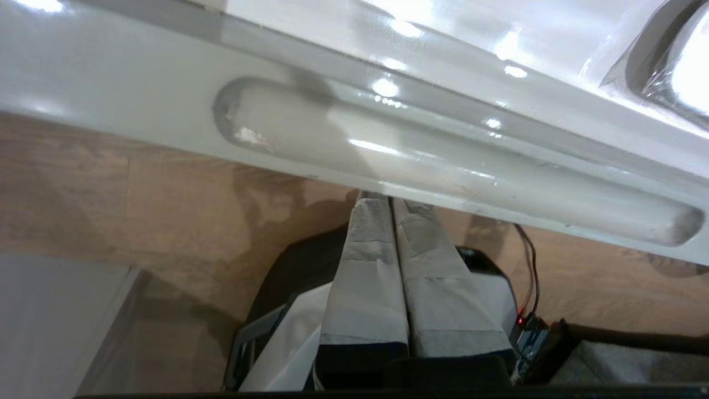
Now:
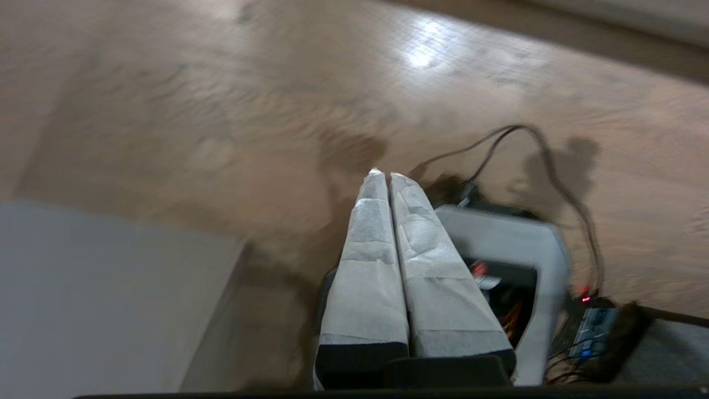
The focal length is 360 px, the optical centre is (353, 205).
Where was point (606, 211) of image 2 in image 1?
[548, 237]
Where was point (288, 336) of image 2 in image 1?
[199, 371]
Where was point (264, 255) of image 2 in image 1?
[165, 286]
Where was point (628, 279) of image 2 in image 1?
[560, 299]
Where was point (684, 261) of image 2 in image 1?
[609, 282]
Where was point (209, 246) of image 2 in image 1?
[84, 284]
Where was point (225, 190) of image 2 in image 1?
[107, 211]
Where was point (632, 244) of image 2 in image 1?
[568, 267]
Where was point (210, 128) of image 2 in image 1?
[79, 131]
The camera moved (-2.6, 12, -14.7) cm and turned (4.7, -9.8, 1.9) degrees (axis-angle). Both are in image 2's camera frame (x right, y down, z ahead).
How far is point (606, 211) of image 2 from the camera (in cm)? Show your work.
In image 1: (548, 237)
Lens distortion: small
With the camera's turn undone = (548, 237) rotated by (-4.7, 9.8, -1.9) degrees = (641, 264)
Disparity in y = 264 - 211 = 53 px
Pixels from centre = 264 - 205 = 59 px
Depth = (focal length * move down - pixels from centre * move ahead) / disparity = (360 * 12 - 59 * (-14.7)) / 53 = (4320 - (-867.3)) / 53 = 5187.3 / 53 = 97.9 cm
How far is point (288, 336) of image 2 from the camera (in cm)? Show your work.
In image 1: (199, 371)
Lens distortion: small
With the camera's turn undone = (199, 371) rotated by (-4.7, 9.8, -1.9) degrees = (269, 402)
Disparity in y = 402 - 336 = 66 px
Pixels from centre = 402 - 205 = 197 px
Depth = (focal length * move down - pixels from centre * move ahead) / disparity = (360 * 12 - 197 * (-14.7)) / 66 = (4320 - (-2895.9)) / 66 = 7215.9 / 66 = 109.3 cm
